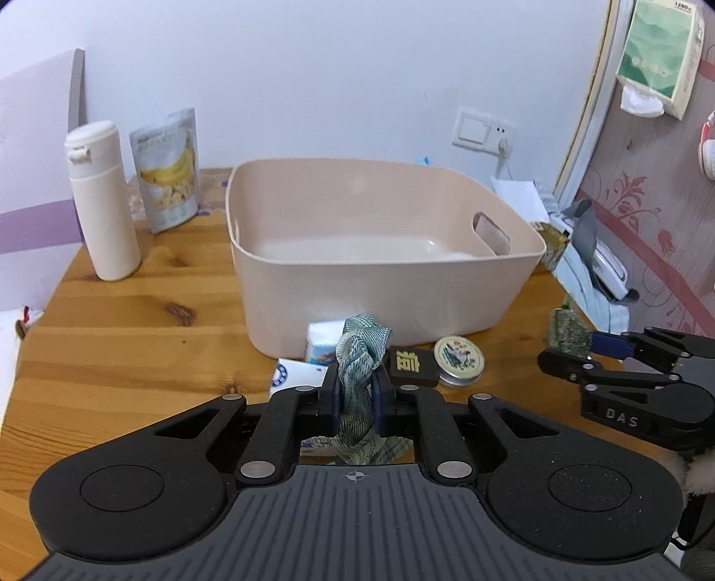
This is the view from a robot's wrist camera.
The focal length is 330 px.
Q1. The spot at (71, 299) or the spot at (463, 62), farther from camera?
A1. spot at (463, 62)

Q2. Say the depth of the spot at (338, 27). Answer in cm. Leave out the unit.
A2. 46.3

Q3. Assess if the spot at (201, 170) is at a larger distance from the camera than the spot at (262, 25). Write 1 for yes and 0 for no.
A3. 1

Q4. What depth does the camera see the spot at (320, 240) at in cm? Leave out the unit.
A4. 42.5

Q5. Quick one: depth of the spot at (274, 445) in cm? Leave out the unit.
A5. 6.9

